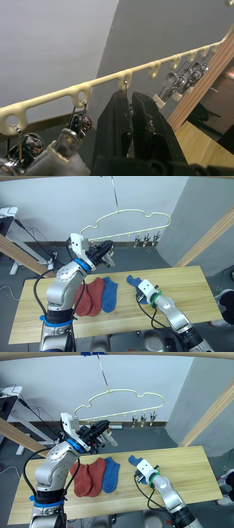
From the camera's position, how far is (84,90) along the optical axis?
0.094m

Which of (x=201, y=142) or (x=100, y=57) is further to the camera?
(x=100, y=57)

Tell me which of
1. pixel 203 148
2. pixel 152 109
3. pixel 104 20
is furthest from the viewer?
pixel 104 20

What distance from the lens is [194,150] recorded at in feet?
1.420

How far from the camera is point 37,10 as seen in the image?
53.3cm

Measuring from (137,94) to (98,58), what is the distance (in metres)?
0.868

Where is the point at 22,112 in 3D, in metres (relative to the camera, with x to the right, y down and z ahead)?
(-0.052, 0.013, 0.080)

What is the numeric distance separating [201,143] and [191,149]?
2.09 inches

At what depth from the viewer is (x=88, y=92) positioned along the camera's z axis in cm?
9.5

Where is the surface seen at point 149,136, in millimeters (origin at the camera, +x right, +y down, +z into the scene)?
(15, 21, 64)

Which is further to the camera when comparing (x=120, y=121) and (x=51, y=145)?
(x=51, y=145)

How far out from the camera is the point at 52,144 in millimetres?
104

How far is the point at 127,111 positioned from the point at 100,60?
88.2 cm

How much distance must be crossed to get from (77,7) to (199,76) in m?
0.634

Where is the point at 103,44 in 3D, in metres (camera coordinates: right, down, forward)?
(-0.072, -0.266, 0.873)

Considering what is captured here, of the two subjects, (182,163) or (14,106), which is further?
(14,106)

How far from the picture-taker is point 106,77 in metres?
0.099

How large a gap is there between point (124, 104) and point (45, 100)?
1.78 inches

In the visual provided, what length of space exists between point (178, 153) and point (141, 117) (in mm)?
23

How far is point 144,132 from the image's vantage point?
6.7cm

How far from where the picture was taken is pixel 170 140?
64 millimetres

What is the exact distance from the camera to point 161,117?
7.3 cm

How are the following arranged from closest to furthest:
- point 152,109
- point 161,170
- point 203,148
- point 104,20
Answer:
point 161,170 < point 152,109 < point 203,148 < point 104,20
